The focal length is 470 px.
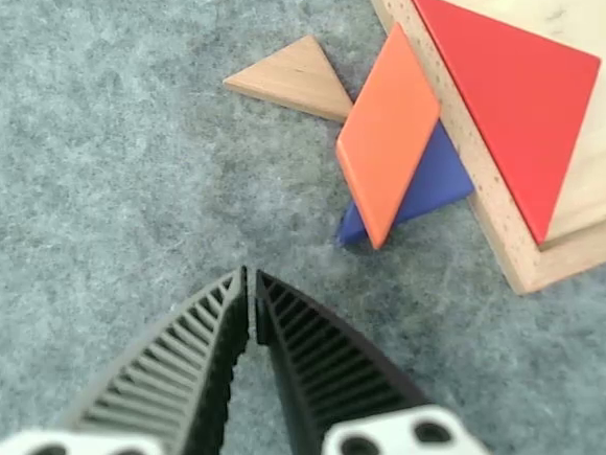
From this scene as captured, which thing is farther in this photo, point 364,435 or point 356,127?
point 356,127

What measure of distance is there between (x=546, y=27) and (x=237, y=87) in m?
0.10

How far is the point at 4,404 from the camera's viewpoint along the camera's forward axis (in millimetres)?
128

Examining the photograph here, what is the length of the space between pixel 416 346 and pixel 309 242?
4.3 centimetres

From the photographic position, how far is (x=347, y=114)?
0.463 feet

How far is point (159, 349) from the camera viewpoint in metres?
0.09

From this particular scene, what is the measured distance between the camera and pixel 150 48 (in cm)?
14.6

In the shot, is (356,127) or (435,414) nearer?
(435,414)

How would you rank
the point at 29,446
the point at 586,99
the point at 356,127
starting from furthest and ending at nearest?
the point at 586,99
the point at 356,127
the point at 29,446

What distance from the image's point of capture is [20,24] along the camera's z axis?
0.15 meters

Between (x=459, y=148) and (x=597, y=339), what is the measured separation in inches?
2.69

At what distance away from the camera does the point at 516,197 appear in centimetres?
13.9

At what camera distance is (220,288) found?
0.12m

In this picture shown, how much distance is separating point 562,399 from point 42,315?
0.490 ft

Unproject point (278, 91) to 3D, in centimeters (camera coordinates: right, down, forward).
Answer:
(-0.7, -4.1, 14.1)

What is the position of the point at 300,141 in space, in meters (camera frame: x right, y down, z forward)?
(-0.001, -0.026, 0.144)

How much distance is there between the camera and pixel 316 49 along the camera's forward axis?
5.65 inches

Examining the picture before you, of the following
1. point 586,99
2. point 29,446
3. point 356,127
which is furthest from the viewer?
point 586,99

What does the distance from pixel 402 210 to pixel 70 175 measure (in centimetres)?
9.8

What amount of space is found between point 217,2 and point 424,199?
8.9cm

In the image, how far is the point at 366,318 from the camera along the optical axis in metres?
0.14

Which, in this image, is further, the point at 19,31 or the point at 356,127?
the point at 19,31

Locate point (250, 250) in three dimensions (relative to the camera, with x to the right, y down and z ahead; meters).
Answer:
(-0.016, 0.007, 0.139)
